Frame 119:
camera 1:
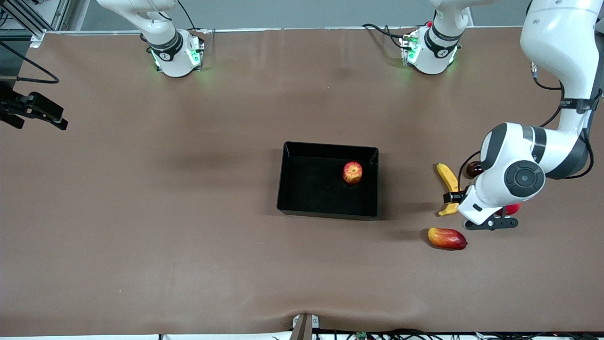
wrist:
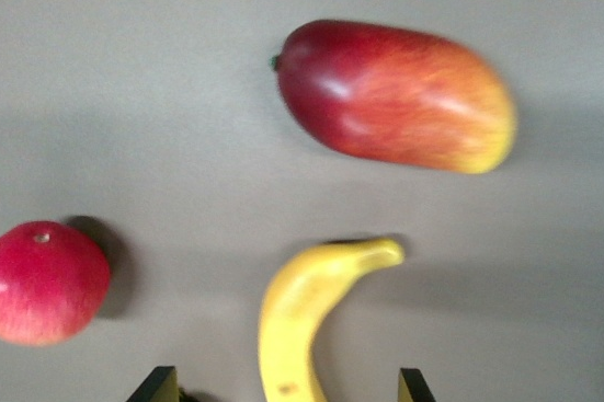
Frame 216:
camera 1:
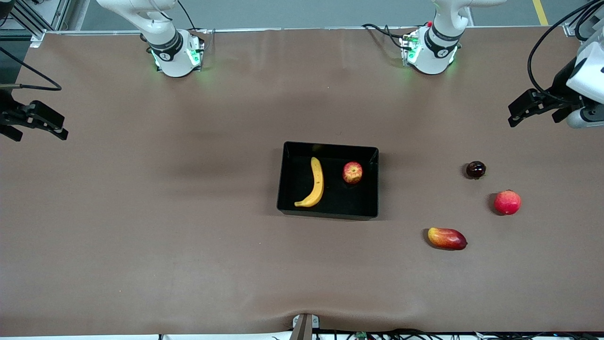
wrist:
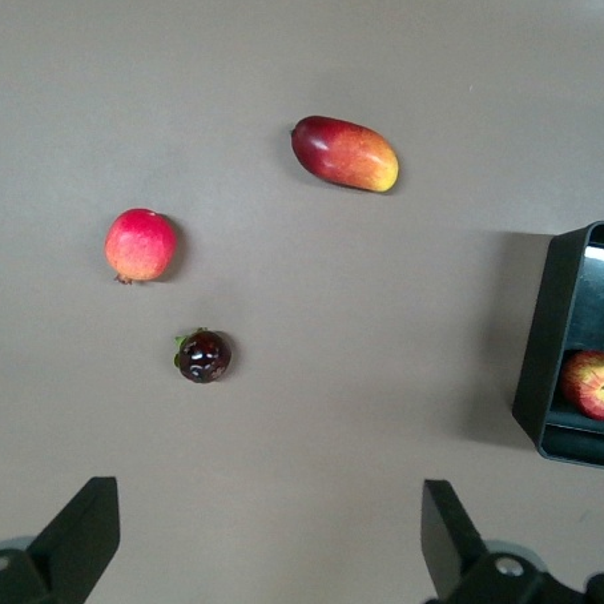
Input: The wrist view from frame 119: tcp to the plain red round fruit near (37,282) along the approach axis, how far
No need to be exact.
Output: 3 inches or so.
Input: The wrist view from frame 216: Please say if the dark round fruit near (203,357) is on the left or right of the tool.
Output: That's left.
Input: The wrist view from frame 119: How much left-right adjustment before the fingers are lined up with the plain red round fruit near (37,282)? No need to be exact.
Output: Estimate: 6 inches left.
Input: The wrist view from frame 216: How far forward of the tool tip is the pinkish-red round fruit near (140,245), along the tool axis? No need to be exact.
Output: The pinkish-red round fruit near (140,245) is 15 inches ahead.
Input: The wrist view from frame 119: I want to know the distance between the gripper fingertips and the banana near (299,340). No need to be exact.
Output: I estimate 4 inches.
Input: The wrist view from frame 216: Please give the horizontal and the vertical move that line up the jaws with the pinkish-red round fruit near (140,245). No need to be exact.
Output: You'd go 6 inches left and 4 inches up.
